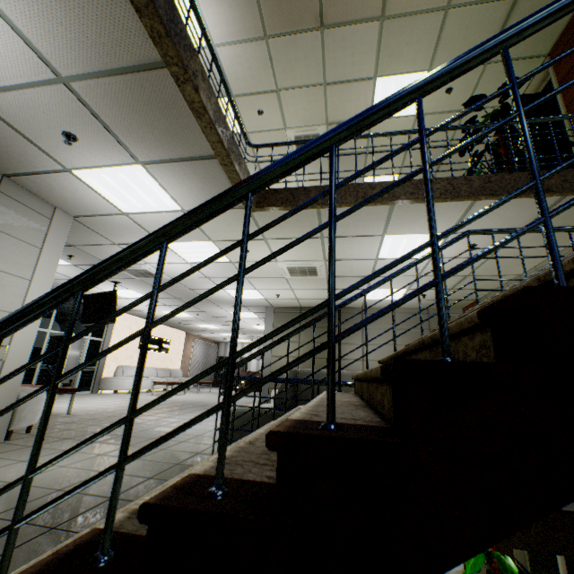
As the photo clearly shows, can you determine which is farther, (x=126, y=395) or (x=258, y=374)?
(x=258, y=374)

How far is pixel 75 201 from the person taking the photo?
4215 millimetres

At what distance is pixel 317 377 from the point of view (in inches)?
138

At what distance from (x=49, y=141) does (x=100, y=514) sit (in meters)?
3.59

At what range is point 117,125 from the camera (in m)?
2.85

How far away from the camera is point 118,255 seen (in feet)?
3.23

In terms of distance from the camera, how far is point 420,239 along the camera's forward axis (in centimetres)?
478

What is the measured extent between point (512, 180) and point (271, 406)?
4032 mm

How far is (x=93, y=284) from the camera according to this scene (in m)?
1.00

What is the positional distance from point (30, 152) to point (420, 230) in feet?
17.0

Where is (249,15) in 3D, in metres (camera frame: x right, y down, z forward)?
(-0.63, -4.59, 4.86)

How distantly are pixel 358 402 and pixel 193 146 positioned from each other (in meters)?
2.94

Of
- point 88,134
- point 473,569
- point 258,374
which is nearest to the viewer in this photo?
point 88,134

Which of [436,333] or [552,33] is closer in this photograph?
[436,333]

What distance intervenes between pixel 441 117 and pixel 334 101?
2473 millimetres

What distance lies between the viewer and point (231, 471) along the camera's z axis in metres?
0.91

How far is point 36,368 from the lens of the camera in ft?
29.6

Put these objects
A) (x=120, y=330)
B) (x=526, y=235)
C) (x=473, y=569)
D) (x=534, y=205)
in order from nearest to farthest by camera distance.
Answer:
(x=534, y=205), (x=526, y=235), (x=473, y=569), (x=120, y=330)

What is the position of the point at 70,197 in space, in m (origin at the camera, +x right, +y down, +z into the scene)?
(-3.12, -1.29, 4.13)

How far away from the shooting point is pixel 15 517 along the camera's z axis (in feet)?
2.62

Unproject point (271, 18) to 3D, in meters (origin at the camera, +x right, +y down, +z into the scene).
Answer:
(-0.27, -4.57, 4.88)

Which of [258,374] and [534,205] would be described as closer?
[534,205]

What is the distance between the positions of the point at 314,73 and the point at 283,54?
70cm
